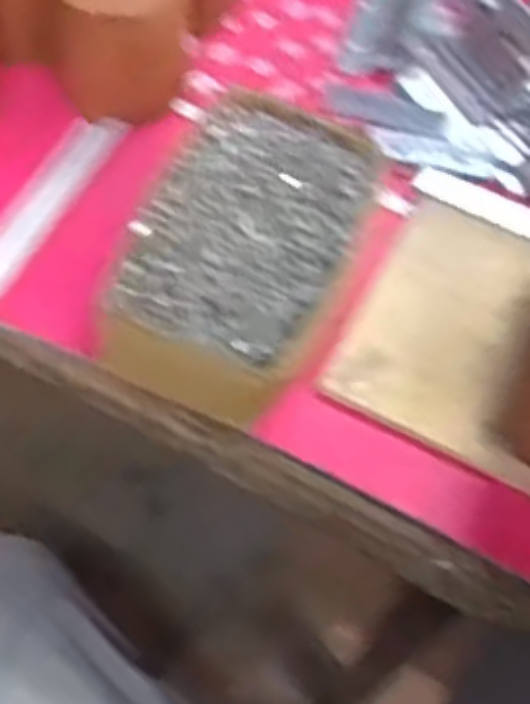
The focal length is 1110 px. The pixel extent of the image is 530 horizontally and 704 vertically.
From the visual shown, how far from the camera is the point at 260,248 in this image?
0.588 metres

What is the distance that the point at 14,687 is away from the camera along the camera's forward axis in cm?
63.6

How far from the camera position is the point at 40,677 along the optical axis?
2.148 feet

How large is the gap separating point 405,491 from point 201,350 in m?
0.136

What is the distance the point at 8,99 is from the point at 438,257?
270 millimetres

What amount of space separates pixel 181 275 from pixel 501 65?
25.6 cm

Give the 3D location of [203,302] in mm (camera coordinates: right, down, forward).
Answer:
(-32, -26, 565)

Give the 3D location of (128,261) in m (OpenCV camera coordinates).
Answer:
(-0.071, -0.047, 0.572)

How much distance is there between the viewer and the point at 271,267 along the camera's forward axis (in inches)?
22.88

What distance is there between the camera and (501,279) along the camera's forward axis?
2.074ft

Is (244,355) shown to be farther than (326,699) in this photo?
No

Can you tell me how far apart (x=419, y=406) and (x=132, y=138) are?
0.227m

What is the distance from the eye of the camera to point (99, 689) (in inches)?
26.71

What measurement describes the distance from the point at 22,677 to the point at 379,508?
232 mm

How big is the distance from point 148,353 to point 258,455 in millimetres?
81

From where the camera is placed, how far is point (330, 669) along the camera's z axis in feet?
3.808

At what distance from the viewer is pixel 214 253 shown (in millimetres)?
575

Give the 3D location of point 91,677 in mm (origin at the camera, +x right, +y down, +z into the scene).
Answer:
(-104, 194, 683)

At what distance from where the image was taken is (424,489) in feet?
1.957

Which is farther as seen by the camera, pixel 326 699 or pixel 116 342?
pixel 326 699
